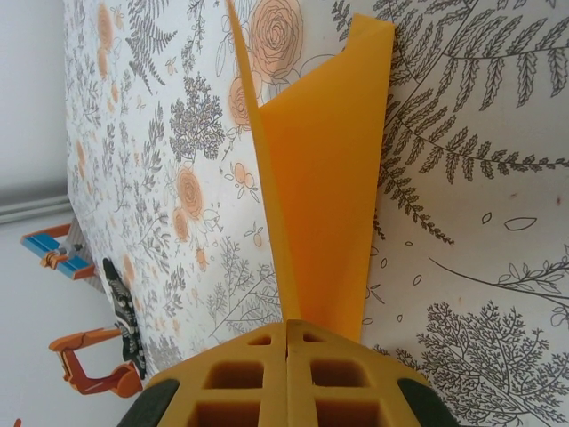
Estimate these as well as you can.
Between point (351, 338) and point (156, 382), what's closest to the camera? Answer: Closer: point (156, 382)
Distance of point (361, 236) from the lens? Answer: 0.146 metres from the camera.
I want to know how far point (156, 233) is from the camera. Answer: Roughly 0.357 metres.
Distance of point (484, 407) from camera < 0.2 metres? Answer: Yes.
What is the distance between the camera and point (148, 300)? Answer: Depth: 0.442 metres.
